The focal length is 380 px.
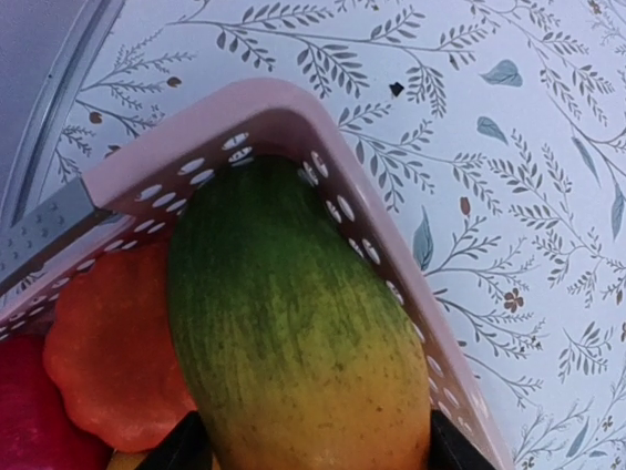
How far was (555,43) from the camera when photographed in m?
0.20

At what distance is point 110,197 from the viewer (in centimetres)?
8.9

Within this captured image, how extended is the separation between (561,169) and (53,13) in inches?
13.15

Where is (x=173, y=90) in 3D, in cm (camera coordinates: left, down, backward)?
(7.0, -7.2, -17.1)

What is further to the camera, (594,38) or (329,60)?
(594,38)

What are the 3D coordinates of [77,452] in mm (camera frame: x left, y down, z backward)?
(92, 85, -111)

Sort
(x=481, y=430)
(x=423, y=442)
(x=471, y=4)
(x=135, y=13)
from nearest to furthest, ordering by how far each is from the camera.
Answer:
(x=423, y=442), (x=481, y=430), (x=135, y=13), (x=471, y=4)

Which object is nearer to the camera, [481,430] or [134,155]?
[134,155]

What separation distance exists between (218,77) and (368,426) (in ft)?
0.55

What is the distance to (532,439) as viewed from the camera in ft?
0.66

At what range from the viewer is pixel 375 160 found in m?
0.18

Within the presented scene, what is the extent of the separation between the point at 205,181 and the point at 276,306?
5.3cm

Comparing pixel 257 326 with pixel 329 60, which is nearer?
pixel 257 326

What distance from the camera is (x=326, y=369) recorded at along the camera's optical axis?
0.07 m

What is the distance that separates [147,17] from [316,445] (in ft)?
0.69

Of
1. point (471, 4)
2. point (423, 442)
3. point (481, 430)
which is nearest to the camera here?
point (423, 442)

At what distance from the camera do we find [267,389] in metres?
0.07

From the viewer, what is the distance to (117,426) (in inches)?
4.30

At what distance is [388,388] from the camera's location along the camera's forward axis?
2.84 inches

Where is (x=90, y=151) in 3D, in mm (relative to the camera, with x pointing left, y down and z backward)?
(112, -42, -165)

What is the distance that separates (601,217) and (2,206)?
0.41 metres

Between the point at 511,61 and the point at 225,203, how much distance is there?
0.20 meters

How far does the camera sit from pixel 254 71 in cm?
17.6
